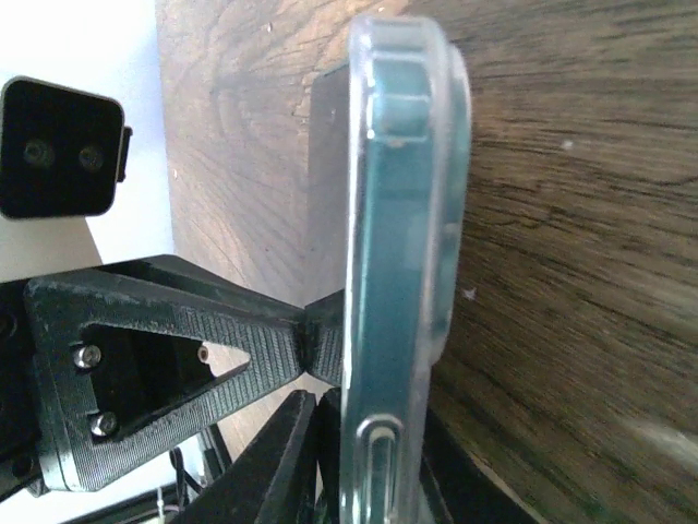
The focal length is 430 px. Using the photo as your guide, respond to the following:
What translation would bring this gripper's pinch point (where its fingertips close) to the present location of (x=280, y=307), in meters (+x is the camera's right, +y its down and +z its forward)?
(-0.023, -0.020, 0.040)

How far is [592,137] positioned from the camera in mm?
64

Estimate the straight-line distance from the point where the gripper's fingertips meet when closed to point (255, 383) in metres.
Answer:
0.037

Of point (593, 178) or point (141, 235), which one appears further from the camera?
point (141, 235)

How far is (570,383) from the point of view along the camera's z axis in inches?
2.84

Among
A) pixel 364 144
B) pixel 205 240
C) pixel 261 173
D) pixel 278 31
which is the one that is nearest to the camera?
pixel 364 144

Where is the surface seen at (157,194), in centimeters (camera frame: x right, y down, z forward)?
(-23.0, -8.1, 51.4)

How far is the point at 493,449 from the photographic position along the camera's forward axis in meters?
0.090

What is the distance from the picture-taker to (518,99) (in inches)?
2.91

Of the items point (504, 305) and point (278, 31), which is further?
point (278, 31)

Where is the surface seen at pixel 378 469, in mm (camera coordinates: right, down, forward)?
(5, 31, 62)

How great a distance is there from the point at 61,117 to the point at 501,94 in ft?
0.436

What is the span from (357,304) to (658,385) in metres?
0.045

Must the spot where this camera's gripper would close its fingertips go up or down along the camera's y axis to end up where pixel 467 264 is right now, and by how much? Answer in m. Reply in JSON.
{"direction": "up", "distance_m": 0.034}

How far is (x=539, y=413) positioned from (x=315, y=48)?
121 millimetres

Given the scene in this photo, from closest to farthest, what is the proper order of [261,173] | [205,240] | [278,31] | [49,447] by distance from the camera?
[49,447]
[278,31]
[261,173]
[205,240]

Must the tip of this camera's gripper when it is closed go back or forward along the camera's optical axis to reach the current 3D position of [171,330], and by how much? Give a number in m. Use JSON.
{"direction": "forward", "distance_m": 0.023}

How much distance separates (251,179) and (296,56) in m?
0.074

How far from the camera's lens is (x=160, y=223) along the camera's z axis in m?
0.529

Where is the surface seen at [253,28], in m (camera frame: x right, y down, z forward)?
(-0.040, -0.100, 0.181)

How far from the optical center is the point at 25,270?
13.0 cm

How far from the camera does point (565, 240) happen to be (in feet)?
0.228

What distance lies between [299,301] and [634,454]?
12.8cm

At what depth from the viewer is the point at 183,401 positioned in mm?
125

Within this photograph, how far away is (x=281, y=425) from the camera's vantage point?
0.244 ft

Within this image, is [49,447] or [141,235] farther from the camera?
[141,235]

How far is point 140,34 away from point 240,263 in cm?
35.6
